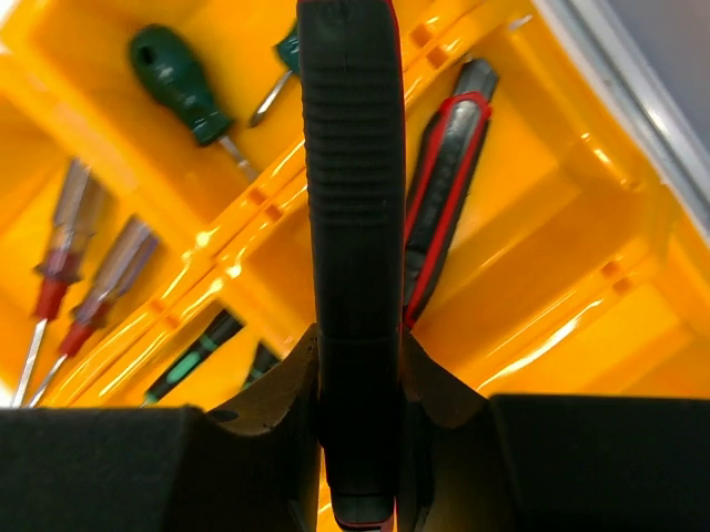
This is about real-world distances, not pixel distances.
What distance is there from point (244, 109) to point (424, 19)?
0.118m

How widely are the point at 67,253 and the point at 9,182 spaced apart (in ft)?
0.152

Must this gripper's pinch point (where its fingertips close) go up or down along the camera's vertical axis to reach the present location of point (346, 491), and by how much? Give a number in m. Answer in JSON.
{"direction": "down", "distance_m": 0.028}

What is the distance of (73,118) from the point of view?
6.83 inches

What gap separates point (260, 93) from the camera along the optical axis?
237 mm

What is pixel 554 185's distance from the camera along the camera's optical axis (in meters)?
0.243

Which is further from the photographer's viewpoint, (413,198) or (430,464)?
(413,198)

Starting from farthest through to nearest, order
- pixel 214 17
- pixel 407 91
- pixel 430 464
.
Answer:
1. pixel 214 17
2. pixel 407 91
3. pixel 430 464

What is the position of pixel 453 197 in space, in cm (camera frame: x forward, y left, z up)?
(21.7, -4.6, 3.5)

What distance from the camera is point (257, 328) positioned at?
0.194 m

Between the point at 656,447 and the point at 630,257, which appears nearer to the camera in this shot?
the point at 656,447

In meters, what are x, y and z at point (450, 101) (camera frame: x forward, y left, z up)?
(0.210, -0.044, 0.081)

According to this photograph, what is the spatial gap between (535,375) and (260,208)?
0.660 ft

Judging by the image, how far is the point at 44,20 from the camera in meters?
0.168

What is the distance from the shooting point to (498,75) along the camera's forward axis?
21.6 centimetres

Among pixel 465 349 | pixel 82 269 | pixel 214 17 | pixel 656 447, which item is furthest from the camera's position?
pixel 82 269

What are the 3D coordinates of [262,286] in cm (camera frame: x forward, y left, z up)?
(19.0, 4.3, -0.8)

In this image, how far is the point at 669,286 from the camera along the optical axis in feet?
0.784

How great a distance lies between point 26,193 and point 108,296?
7.7 centimetres

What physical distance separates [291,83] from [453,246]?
0.128m

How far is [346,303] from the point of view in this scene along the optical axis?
0.084 m

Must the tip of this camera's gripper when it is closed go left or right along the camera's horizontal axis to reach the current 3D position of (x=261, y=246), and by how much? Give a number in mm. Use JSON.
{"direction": "left", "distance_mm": 40}

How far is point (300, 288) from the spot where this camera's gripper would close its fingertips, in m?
0.070

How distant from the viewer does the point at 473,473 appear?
0.044 meters

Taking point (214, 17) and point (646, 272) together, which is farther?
point (214, 17)

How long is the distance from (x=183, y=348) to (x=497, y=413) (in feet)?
0.819

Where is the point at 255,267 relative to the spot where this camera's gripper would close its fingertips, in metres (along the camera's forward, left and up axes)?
(0.041, 0.044, 0.024)
